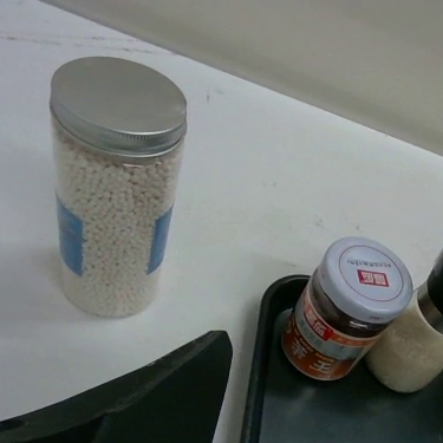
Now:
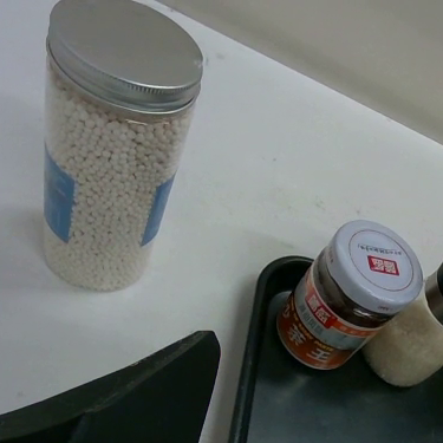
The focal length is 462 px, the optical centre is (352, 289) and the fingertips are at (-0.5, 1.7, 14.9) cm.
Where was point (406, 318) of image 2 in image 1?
[405, 326]
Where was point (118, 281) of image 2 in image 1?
[130, 308]
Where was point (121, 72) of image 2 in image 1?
[114, 124]
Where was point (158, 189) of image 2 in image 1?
[157, 222]
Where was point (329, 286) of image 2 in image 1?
[323, 301]
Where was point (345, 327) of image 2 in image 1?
[342, 339]
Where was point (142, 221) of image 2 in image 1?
[145, 251]
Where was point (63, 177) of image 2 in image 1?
[72, 218]
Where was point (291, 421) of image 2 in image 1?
[299, 431]
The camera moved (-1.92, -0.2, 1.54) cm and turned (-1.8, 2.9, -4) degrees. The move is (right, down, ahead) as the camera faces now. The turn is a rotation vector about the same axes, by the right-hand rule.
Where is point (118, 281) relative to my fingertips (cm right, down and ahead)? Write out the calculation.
Same point in image 1: (130, 308)
Lens distortion: small
With the camera's turn undone = (130, 308) rotated by (1.8, -2.9, 4) degrees = (100, 277)
Shift in x = 100 - 118 = -18 px
Pixels from centre = 100 - 352 = -252 px
Depth = (focal length * move right - pixels from centre * move ahead) / shift = (462 * (-1.92) - (-252) * 1.54) / (-18) = (-887.04 - (-388.08)) / (-18) = -498.96 / (-18) = 27.7 cm
Right of the camera ≈ -14.2 cm
Down from the camera ≈ -0.5 cm
From the fingertips = (right, down, depth) - fingertips = (-14.2, -0.5, 27.7) - (-0.5, 1.7, 14.9) = (-13.7, -2.2, 12.8) cm
Would closing now pinch that exact spot? no
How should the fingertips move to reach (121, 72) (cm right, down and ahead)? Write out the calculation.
Same point in image 1: (114, 124)
Lens distortion: small
With the camera's turn undone = (114, 124) rotated by (1.8, -2.9, 4) degrees = (94, 85)
Shift in x = 94 - 121 = -27 px
Pixels from centre = 94 - 352 = -258 px
Depth = (focal length * move right - pixels from centre * move ahead) / shift = (462 * (-1.92) - (-258) * 1.54) / (-27) = (-887.04 - (-397.32)) / (-27) = -489.72 / (-27) = 18.1 cm
Right of the camera ≈ -9.2 cm
Down from the camera ≈ -8.6 cm
From the fingertips = (right, down, depth) - fingertips = (-9.2, -8.6, 18.1) - (-0.5, 1.7, 14.9) = (-8.7, -10.3, 3.2) cm
Would closing now pinch that exact spot? no
